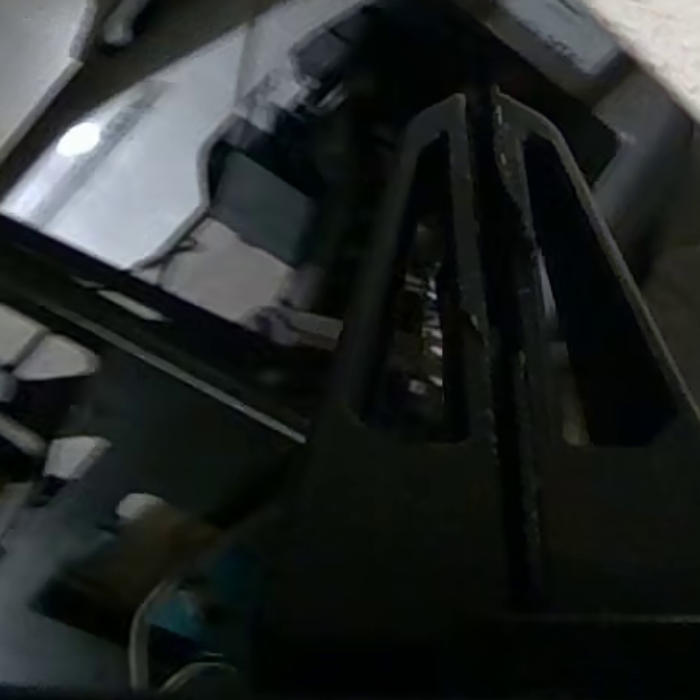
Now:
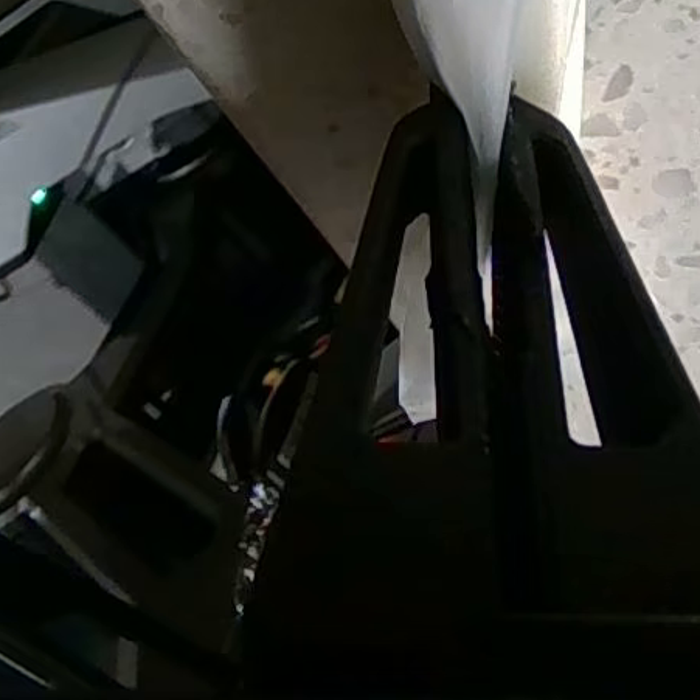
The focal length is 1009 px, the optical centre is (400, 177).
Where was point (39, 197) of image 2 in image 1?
[206, 150]
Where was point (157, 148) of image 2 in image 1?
[301, 79]
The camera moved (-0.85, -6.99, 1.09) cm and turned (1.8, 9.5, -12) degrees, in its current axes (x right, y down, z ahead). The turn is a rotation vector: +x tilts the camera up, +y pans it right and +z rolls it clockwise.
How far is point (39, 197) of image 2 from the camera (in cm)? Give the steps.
Match in image 1: (206, 150)
Lens distortion: small
Without the rotation = (206, 150) rotated by (-1.8, -9.5, 12) degrees = (34, 121)
Disparity in y = 121 - 197 = -76 px
Pixels from centre = 121 - 177 = -56 px
Depth = (focal length · move down - pixels from centre · move ahead) / disparity = (1009 · (-6.99) - (-56) · 1.09) / (-76) = (-7052.91 - (-61.04)) / (-76) = -6991.87 / (-76) = 92.0 cm
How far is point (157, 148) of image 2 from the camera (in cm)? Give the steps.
Match in image 1: (301, 79)
Lens distortion: small
Without the rotation = (301, 79) rotated by (-1.8, -9.5, 12) degrees = (150, 72)
Disparity in y = 72 - 148 = -76 px
Pixels from centre = 72 - 177 = -105 px
Depth = (focal length · move down - pixels from centre · move ahead) / disparity = (1009 · (-6.99) - (-105) · 1.09) / (-76) = (-7052.91 - (-114.45)) / (-76) = -6938.46 / (-76) = 91.3 cm
